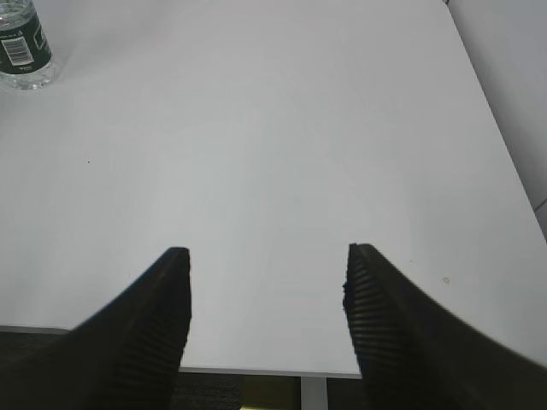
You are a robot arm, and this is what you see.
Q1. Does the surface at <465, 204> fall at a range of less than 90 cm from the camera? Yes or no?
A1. yes

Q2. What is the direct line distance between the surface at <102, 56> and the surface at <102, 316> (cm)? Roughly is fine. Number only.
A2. 49

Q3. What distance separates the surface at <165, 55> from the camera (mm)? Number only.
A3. 518

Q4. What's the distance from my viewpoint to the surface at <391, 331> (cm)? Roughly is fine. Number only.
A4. 9

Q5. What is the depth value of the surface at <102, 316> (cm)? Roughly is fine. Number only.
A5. 8

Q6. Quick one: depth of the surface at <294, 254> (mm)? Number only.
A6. 385

